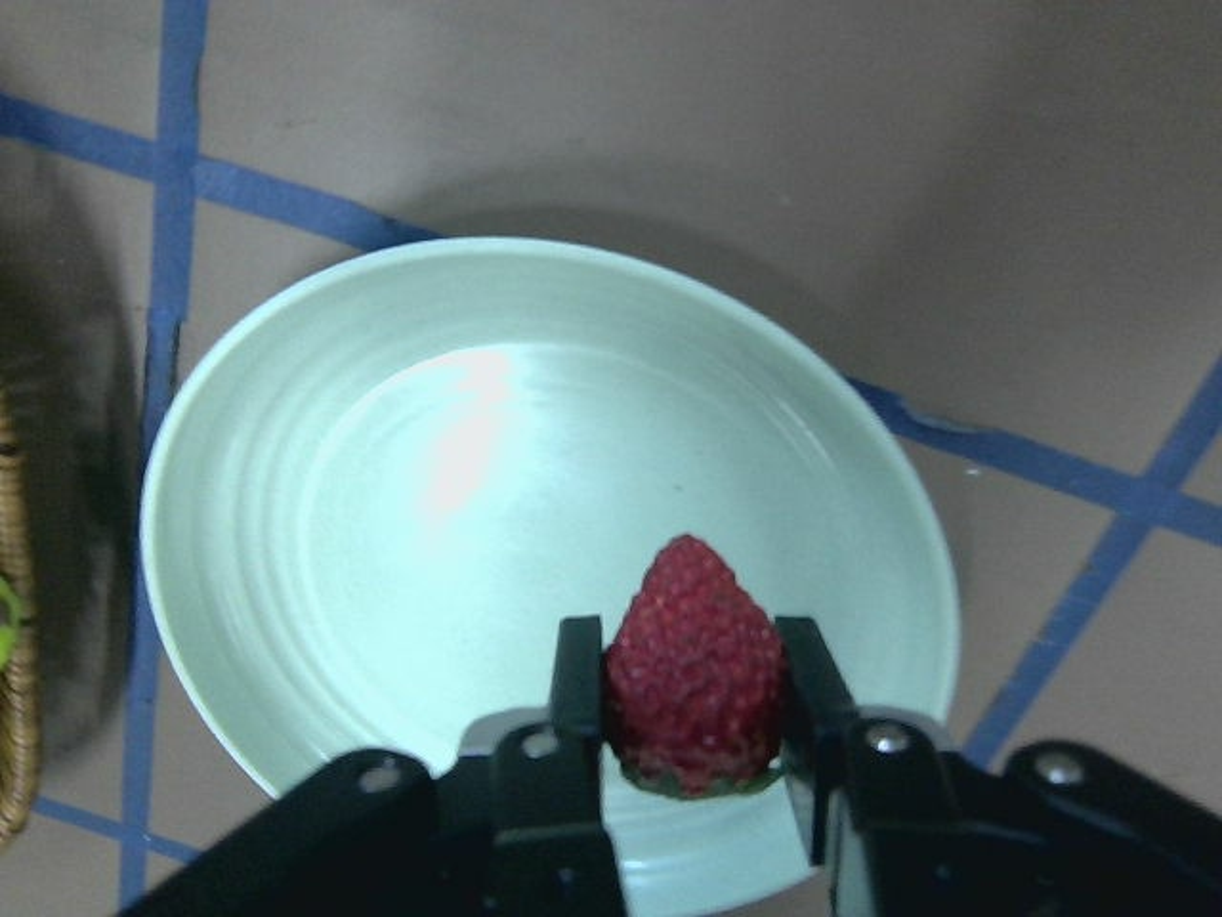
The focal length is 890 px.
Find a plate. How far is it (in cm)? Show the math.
Position in the image: (440, 453)
Edges: (142, 542), (901, 453)
Apparent size = √((901 - 142)² + (542 - 453)²) = 764 px
Real size ≈ 17.7 cm
Distance from the camera = focal length × real size / apparent size = 890 × 17.7 / 764 = 20.6 cm
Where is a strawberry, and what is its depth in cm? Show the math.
Position in the image: (694, 663)
Edges: (695, 537), (695, 797)
Apparent size = 797 - 537 = 260 px
Real size ≈ 3.9 cm
Distance from the camera = focal length × real size / apparent size = 890 × 3.9 / 260 = 13.3 cm
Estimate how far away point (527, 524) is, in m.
0.23
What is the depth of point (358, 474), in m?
0.22
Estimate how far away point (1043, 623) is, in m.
0.23
